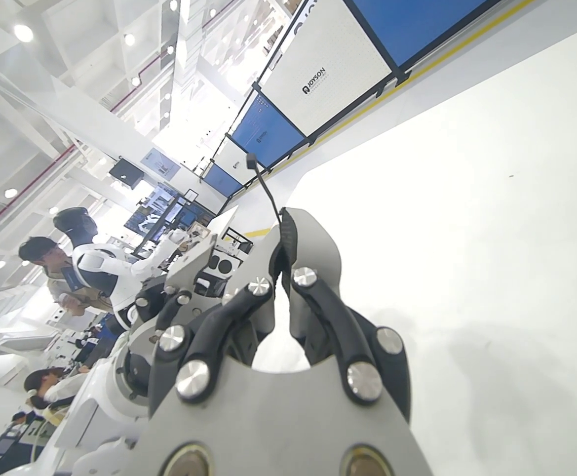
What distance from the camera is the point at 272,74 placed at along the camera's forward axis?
2357 mm

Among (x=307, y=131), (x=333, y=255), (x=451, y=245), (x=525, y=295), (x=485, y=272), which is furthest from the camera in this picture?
(x=307, y=131)

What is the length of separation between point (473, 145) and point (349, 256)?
23.2 centimetres

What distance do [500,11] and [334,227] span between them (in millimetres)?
2295

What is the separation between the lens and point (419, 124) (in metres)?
0.397

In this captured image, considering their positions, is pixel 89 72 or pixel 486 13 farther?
pixel 89 72

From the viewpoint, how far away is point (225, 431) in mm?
54

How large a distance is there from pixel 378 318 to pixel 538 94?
33.7cm

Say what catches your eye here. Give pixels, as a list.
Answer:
- black zip tie (265, 188)

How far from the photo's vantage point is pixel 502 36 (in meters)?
1.244

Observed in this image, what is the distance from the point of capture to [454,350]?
191 millimetres

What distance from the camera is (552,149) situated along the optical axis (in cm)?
20.1

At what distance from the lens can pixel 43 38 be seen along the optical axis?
255.4 centimetres

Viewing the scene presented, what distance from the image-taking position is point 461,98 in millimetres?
345

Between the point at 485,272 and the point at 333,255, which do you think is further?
the point at 485,272

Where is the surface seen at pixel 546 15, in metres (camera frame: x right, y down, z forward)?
(1.448, -1.245, 1.057)

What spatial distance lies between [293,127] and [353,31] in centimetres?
127.4

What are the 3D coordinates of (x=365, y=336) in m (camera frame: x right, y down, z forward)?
(0.026, 0.032, 0.074)
